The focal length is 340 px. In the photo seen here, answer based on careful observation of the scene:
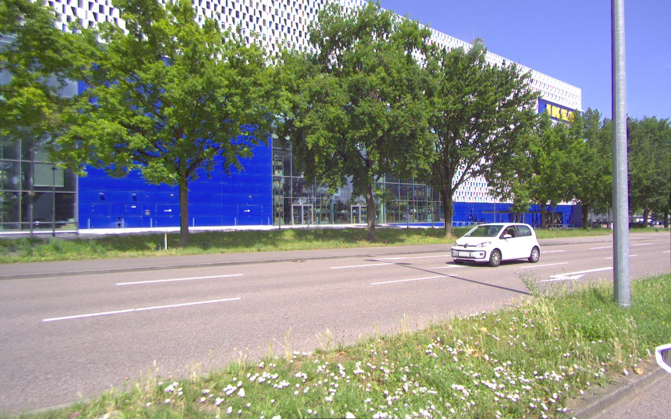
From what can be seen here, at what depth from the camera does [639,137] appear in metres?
51.9

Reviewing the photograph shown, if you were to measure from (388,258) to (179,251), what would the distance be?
30.3ft

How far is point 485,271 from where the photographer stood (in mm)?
9773

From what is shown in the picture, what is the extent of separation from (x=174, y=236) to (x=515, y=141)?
23.9 meters

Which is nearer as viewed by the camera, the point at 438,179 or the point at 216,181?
the point at 438,179

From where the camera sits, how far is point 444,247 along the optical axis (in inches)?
773

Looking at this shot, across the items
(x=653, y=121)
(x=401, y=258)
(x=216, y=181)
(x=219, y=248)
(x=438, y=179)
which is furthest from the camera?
(x=653, y=121)

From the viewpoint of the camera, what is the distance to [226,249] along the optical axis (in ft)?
54.0

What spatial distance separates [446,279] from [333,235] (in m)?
16.0

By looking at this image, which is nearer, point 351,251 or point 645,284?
point 645,284

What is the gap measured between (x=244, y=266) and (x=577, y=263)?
1136cm

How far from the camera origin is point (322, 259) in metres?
14.1

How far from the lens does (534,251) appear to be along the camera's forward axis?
13059 mm

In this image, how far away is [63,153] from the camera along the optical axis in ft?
49.3

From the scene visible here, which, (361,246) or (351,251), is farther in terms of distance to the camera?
(361,246)

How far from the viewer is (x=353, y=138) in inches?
770

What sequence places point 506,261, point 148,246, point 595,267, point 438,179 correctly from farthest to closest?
point 438,179 → point 148,246 → point 506,261 → point 595,267

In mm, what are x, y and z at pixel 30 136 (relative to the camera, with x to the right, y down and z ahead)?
(-15478, -3642, 17311)

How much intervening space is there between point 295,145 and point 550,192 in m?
34.9

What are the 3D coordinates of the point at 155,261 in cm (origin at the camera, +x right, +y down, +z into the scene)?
(-683, 176, 1288)

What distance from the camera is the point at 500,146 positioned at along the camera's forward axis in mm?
27655

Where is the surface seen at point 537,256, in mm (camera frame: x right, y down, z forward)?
(7582, 1610, 13079)

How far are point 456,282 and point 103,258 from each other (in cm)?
1260
